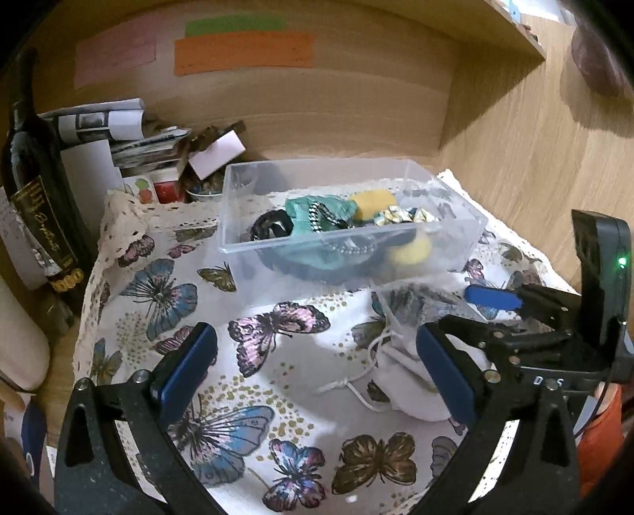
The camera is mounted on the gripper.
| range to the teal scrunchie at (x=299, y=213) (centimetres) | 22.1 |
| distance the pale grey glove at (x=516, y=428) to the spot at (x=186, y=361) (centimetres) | not visible |
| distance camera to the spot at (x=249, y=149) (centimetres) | 35.5 |
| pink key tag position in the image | not visible |
